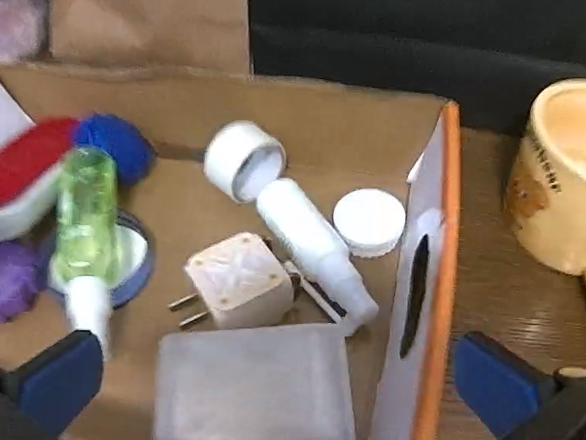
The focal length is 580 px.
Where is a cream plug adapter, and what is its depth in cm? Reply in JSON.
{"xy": [236, 282], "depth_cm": 28.5}
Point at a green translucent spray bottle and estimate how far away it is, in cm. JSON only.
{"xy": [83, 216], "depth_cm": 30.1}
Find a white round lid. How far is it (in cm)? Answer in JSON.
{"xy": [369, 222], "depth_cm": 33.0}
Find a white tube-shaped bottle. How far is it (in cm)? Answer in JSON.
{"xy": [314, 247], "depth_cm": 30.7}
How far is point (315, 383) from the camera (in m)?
0.235
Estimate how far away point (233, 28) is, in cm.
43.3
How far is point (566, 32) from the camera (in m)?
0.338
